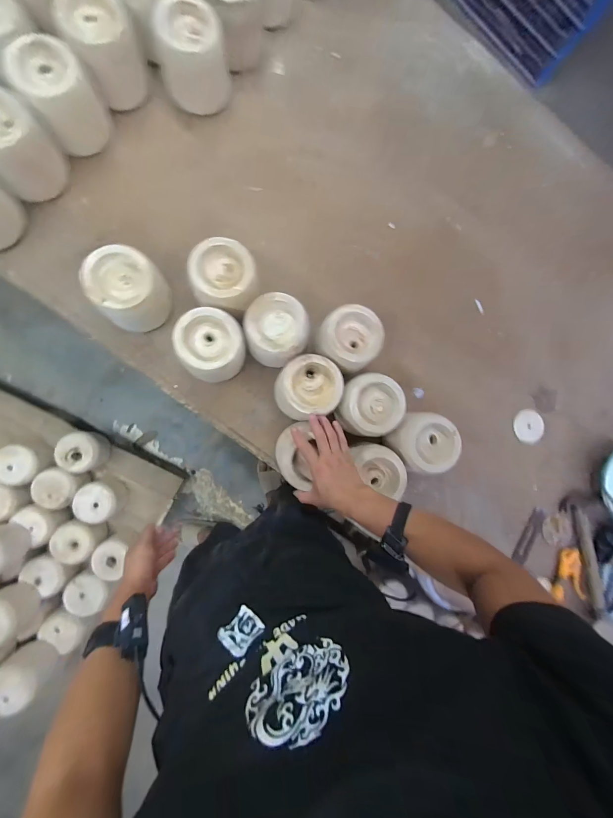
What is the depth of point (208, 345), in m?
0.600
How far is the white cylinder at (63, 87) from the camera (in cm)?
63.0
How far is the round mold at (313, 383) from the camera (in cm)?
68.1
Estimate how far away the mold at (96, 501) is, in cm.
111.1
